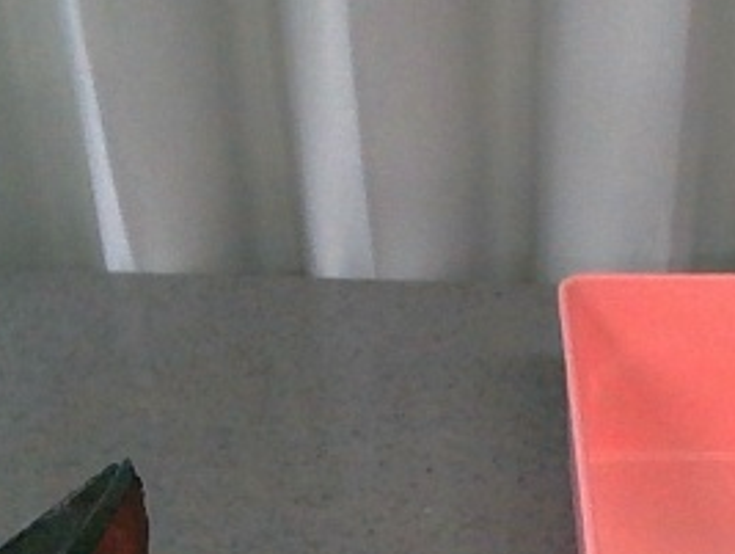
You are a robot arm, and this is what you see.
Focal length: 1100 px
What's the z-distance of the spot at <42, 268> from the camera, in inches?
31.3 in

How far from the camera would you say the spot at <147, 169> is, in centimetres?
71.4 cm

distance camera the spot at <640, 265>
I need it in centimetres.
69.6 cm

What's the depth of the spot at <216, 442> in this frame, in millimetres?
590 mm

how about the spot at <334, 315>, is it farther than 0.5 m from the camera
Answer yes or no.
Yes

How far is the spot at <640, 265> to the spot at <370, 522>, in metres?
0.272 m

